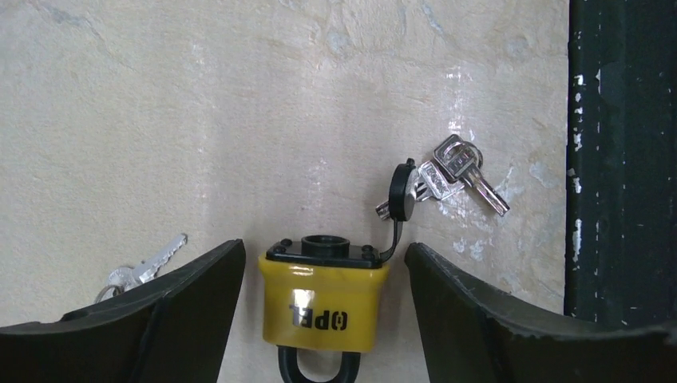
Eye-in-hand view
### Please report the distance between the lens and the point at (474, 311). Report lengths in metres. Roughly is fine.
Relative to the camera, the point at (474, 311) sits at a depth of 0.08 metres.

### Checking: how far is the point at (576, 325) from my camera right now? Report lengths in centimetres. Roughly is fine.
From where the picture was taken, the point at (576, 325) is about 7 centimetres away.

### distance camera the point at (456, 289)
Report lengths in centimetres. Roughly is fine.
The point at (456, 289) has a depth from the camera of 9 centimetres.

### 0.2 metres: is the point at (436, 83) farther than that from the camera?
No

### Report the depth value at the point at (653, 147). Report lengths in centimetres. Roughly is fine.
The distance from the camera to the point at (653, 147) is 15 centimetres.

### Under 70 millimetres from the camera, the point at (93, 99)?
No

